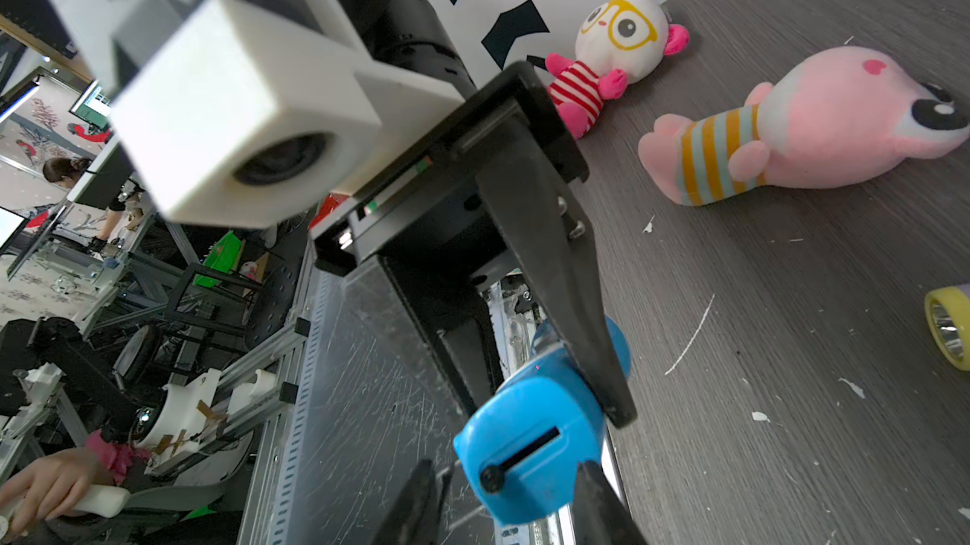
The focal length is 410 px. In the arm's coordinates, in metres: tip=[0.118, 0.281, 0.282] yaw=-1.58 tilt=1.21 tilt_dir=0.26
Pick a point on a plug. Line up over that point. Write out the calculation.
Plug: pixel (528, 453)
Spot straight below the gripper: (533, 483)
Error right in the picture ≈ -0.001 m
Error up in the picture ≈ 0.006 m
Picture right, in the arm's axes = (cos(yaw), sin(yaw)) = (cos(-1.58), sin(-1.58)) = (-0.009, -1.000)
Picture up, in the arm's axes = (-sin(yaw), cos(yaw)) = (1.000, -0.009)
Move = error right × picture right + error up × picture up = -0.001 × (-0.009, -1.000) + 0.006 × (1.000, -0.009) = (0.006, 0.001) m
Target = tip + move = (0.118, 0.281) + (0.006, 0.001) = (0.124, 0.282) m
Length of the move = √(0.006² + 0.001²) = 0.006 m
Lined up to begin with (within 0.02 m)? 0.006 < 0.02, so yes
